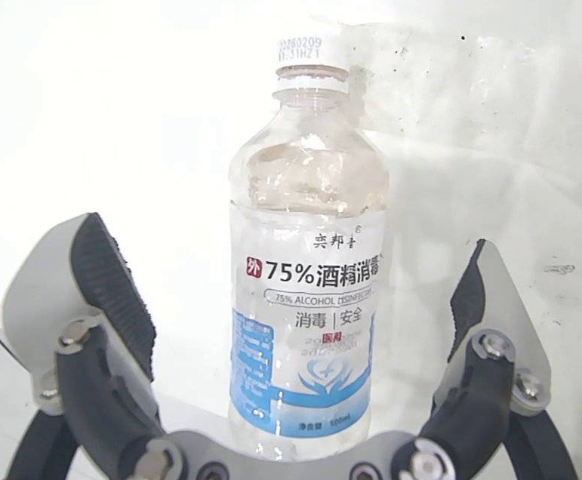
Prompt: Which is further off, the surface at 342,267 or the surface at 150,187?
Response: the surface at 150,187

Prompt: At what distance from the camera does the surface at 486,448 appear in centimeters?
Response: 6.8 centimetres

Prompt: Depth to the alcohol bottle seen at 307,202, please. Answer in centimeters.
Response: 12.6 centimetres

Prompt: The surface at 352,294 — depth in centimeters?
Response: 13.2 centimetres

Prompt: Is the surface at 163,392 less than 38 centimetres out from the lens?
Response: yes

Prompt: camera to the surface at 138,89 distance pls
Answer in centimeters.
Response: 19.1 centimetres

